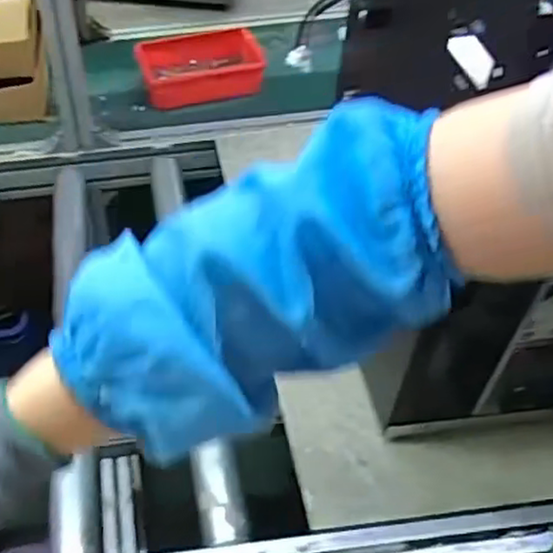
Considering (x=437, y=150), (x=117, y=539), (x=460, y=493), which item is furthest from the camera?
(x=117, y=539)

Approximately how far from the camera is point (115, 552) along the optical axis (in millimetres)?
791

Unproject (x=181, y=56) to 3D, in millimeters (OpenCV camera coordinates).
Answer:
(-160, -369, 1085)

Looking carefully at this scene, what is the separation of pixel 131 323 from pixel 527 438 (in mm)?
558

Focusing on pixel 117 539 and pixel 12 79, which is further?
pixel 12 79

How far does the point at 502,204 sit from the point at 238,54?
90.3cm

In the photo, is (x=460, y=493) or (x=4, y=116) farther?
(x=4, y=116)

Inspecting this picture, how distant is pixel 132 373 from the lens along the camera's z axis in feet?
0.952

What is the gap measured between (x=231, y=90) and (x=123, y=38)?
273 mm

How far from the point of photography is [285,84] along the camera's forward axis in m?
1.092

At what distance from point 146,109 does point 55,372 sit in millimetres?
790

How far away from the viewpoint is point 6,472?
0.944ft

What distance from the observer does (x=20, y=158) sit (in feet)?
3.111

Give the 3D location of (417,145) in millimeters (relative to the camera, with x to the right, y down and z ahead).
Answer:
(60, -58, 302)

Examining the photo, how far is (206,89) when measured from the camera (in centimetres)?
103.9

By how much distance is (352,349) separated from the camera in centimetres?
33.0

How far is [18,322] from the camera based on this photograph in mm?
1353

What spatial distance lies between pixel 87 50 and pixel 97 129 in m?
0.238

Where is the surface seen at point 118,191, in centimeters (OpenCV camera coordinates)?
(-25.3, -13.6, 103.8)

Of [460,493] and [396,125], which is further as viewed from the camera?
[460,493]

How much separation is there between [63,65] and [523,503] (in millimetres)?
723

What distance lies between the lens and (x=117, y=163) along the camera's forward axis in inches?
39.04

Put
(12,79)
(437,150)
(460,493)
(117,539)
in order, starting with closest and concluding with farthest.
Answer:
(437,150), (460,493), (117,539), (12,79)
